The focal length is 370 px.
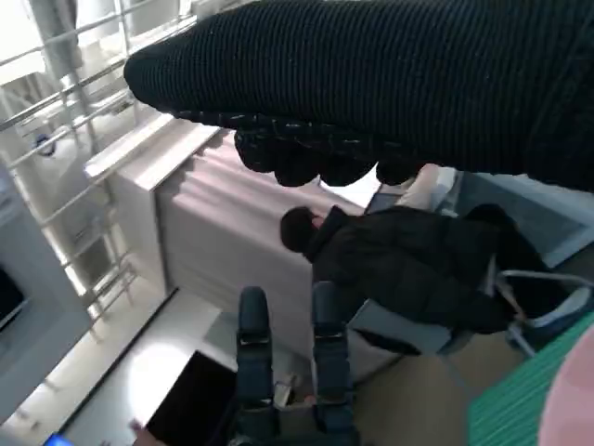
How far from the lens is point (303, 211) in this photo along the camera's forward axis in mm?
1361

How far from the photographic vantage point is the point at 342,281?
3.521 ft

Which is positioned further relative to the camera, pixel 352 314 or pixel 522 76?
pixel 352 314

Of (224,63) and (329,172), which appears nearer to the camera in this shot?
(224,63)

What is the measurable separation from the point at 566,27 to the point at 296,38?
0.04 m

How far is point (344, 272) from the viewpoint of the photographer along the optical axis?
107.6 cm

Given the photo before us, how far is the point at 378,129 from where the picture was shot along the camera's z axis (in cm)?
7.3

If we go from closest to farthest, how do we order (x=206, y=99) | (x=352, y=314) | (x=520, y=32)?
(x=520, y=32), (x=206, y=99), (x=352, y=314)

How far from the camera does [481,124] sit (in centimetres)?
6.4

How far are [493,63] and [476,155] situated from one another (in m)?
0.01

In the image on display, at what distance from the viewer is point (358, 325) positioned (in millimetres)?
1053

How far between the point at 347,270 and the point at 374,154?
101.1 centimetres

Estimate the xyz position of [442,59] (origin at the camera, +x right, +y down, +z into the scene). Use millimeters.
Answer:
(25, -28, 64)

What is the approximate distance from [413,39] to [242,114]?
3.8 cm

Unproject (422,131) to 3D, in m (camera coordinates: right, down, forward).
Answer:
(0.024, -0.017, 0.069)

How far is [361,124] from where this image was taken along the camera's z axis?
74 millimetres

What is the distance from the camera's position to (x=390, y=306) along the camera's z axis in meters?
1.01

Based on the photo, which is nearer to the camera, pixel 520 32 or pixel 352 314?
pixel 520 32

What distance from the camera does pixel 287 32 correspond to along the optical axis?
73mm

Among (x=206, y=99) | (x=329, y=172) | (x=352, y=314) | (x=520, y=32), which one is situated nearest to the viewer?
(x=520, y=32)

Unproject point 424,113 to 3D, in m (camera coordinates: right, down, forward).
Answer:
(0.023, -0.020, 0.068)
